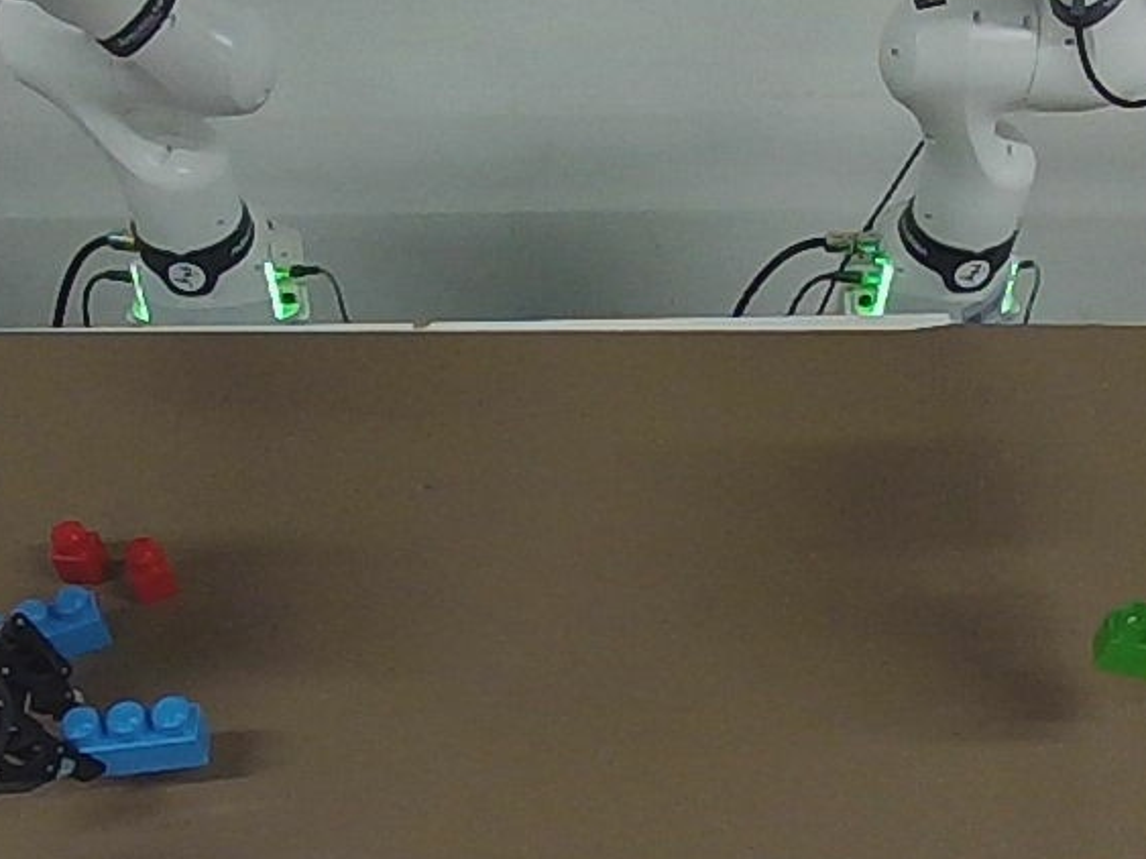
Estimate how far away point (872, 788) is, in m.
0.961
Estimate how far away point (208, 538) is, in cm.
108.6
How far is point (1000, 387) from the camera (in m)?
1.201
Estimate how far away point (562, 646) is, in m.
1.028
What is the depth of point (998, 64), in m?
1.122
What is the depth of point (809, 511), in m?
1.116
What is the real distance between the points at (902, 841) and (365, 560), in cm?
49.8
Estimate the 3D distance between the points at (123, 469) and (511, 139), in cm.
91.1
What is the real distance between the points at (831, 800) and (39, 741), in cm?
57.1
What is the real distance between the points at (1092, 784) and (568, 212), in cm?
126.0
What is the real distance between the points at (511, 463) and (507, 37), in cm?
81.4
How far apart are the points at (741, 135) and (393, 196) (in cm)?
52.2
